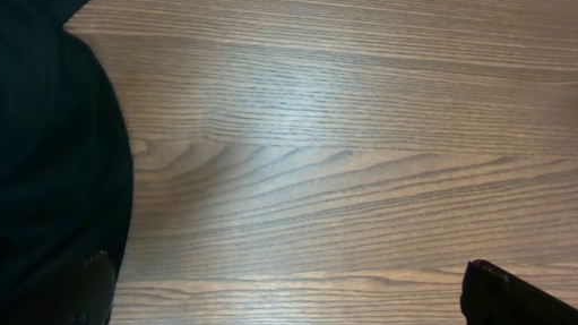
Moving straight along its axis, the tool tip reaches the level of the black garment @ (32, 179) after 0.173 metres.
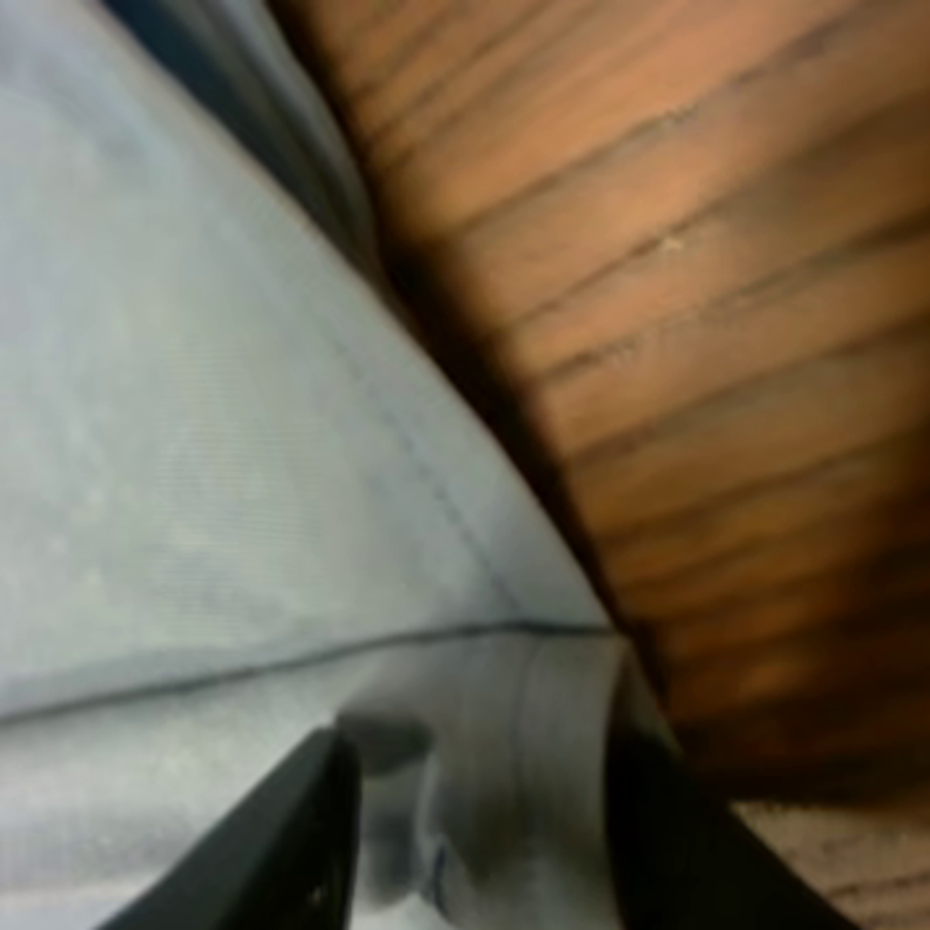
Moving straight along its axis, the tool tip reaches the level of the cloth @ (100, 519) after 0.026 metres.
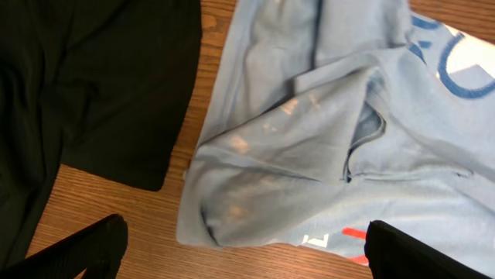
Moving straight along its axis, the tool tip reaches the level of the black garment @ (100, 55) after 0.167 metres.
